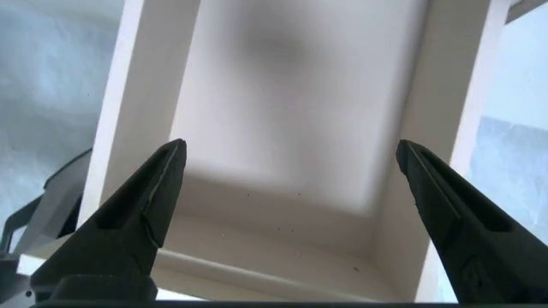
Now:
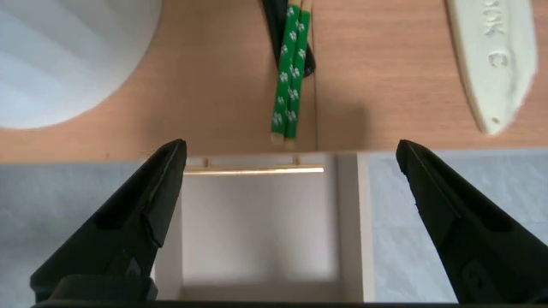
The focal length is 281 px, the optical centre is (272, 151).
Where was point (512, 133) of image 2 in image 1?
out of view
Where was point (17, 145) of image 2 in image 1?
out of view
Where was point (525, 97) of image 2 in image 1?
out of view
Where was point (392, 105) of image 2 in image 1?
out of view
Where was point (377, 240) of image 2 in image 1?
hidden
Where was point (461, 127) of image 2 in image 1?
out of view
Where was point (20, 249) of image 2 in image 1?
[0, 107]
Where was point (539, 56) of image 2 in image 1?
out of view
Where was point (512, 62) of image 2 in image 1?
out of view
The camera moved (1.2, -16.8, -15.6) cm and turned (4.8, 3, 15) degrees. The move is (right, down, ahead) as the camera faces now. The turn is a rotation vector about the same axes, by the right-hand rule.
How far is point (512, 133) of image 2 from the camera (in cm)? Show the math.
Match in image 1: out of view, so can't triangulate
Estimated depth ≈ 14.9 cm
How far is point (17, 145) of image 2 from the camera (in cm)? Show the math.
Match in image 1: out of view, so can't triangulate
Estimated depth ≈ 14.3 cm
